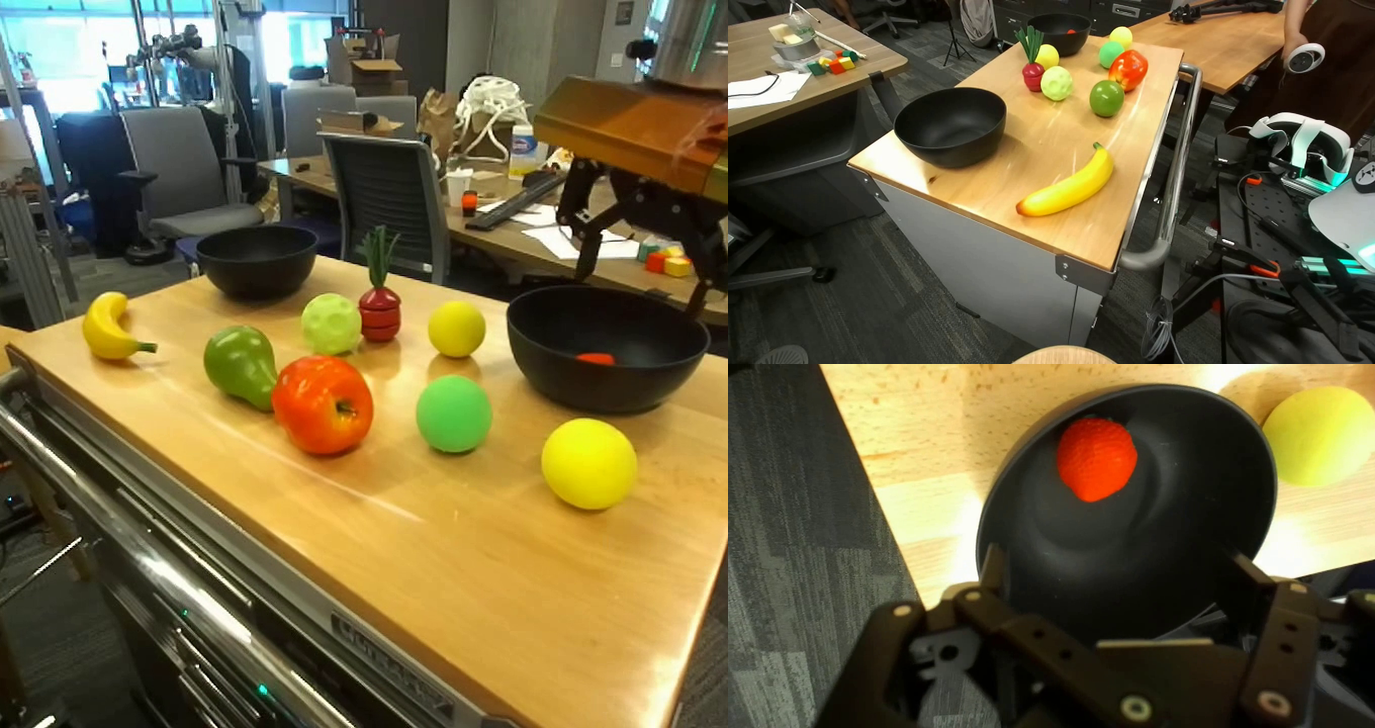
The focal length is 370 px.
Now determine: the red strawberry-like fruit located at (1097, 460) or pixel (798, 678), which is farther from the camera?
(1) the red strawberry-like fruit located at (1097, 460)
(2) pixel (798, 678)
2
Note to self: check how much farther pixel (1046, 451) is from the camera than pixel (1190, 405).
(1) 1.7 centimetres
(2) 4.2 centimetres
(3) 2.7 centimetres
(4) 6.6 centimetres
2
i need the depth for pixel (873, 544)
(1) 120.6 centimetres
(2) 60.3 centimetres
1
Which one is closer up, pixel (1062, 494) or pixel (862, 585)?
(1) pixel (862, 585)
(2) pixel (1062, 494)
2
